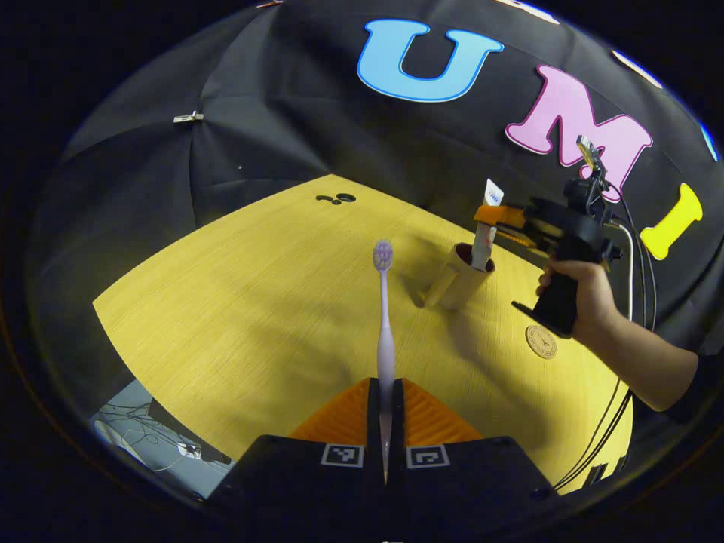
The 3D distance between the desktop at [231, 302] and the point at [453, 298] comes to 31.7 cm.
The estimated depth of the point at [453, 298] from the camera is 36.4 cm.
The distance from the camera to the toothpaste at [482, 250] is 32.9 cm.
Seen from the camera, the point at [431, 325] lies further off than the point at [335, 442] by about 26.8 cm.
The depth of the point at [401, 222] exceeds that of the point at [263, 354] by 34.0 cm.
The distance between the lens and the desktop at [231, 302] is 28.7 cm.
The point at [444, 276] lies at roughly 31.6 cm from the camera.
